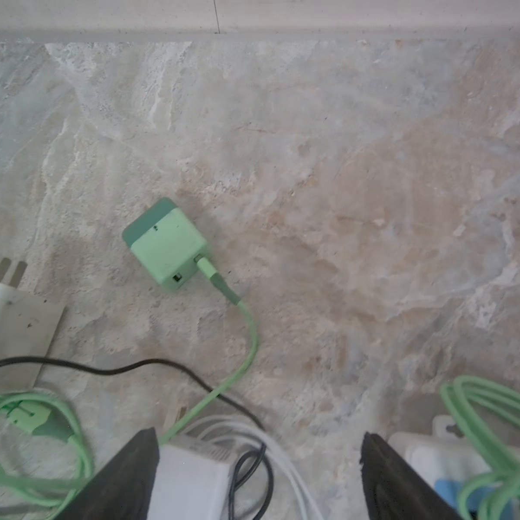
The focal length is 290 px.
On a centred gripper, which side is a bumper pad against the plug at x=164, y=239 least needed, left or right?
right

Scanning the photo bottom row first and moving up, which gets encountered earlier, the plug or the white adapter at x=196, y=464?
the white adapter

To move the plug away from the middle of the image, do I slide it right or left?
left

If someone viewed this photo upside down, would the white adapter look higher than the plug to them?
yes

